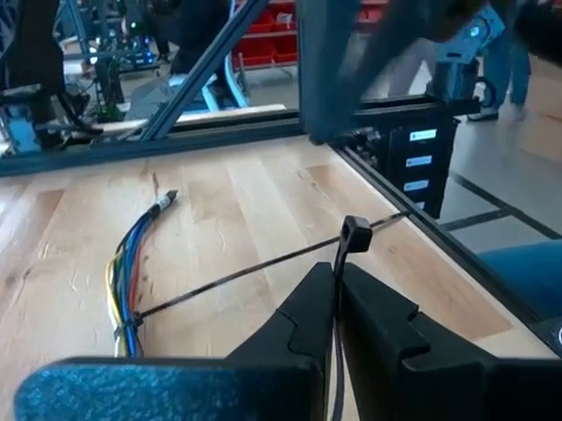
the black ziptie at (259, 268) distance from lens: 29.0 cm.
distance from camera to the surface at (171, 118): 49.4 cm.
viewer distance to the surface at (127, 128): 55.2 cm.
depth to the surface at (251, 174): 44.1 cm.
